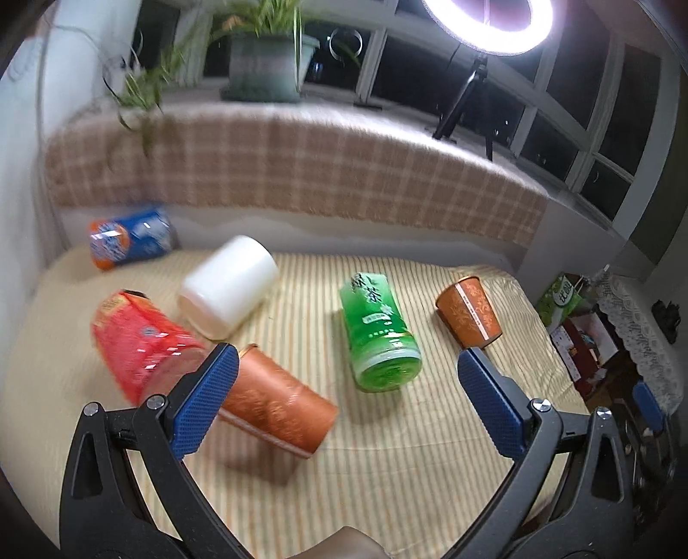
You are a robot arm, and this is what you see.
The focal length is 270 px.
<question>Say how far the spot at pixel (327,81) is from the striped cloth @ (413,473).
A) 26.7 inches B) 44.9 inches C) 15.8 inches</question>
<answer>B) 44.9 inches</answer>
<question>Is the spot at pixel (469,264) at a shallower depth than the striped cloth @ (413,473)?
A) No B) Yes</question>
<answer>A) No</answer>
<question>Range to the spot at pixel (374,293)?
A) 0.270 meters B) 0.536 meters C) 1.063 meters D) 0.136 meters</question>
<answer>A) 0.270 meters</answer>
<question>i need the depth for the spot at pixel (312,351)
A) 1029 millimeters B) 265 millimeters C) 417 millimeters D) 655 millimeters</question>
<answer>B) 265 millimeters</answer>
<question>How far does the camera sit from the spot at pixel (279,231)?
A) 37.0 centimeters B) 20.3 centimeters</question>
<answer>A) 37.0 centimeters</answer>
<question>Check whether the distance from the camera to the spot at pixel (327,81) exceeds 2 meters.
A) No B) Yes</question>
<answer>A) No</answer>
